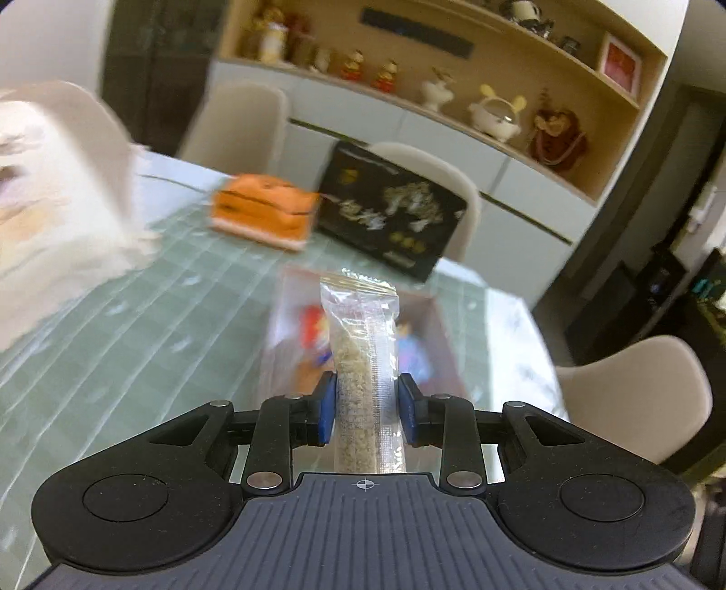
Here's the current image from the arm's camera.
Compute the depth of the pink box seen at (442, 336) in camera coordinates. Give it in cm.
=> 39.0 cm.
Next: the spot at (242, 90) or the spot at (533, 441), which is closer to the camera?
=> The spot at (533, 441).
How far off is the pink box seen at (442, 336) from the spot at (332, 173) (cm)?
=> 31.9 cm.
